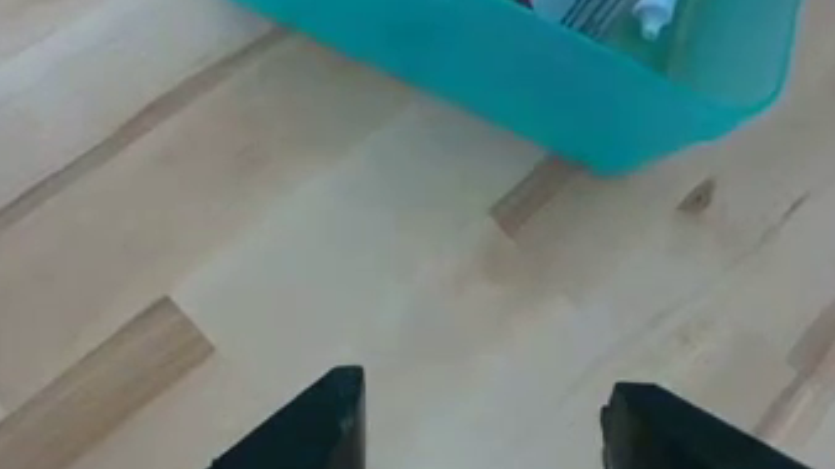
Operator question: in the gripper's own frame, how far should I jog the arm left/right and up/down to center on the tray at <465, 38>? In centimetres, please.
Right: 0.2 cm / up: 3.8 cm.
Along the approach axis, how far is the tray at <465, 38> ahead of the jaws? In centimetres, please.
Approximately 14.6 cm.
